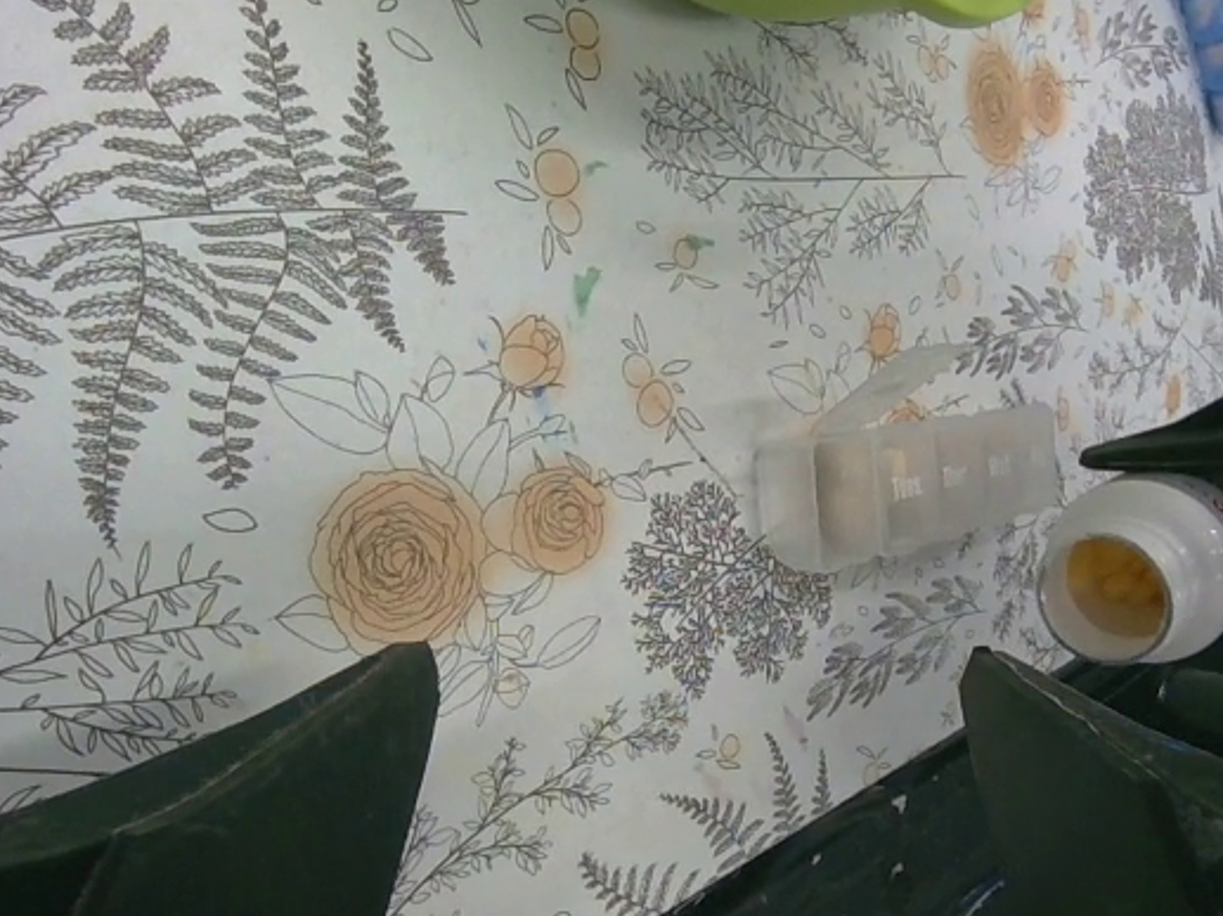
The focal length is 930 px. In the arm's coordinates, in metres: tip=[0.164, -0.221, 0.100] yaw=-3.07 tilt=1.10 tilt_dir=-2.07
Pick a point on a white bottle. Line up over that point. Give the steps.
White bottle: pixel (1155, 562)
Going straight down, the gripper lands at: (437, 632)
Error right in the picture ≈ 0.124 m
Error up in the picture ≈ 0.016 m
Picture right, in the arm's axes = (cos(yaw), sin(yaw)) = (cos(-3.07), sin(-3.07)) = (-0.997, -0.072)
Picture up, in the arm's axes = (-sin(yaw), cos(yaw)) = (0.072, -0.997)
Move = error right · picture right + error up · picture up = 0.124 · (-0.997, -0.072) + 0.016 · (0.072, -0.997) = (-0.122, -0.025) m
Goal = tip + move = (0.164, -0.221) + (-0.122, -0.025) = (0.042, -0.246) m
Distance to move = √((-0.122)² + (-0.025)²) = 0.125 m
Lined up before the move (within 0.02 m)? 0.125 ≥ 0.02, so no
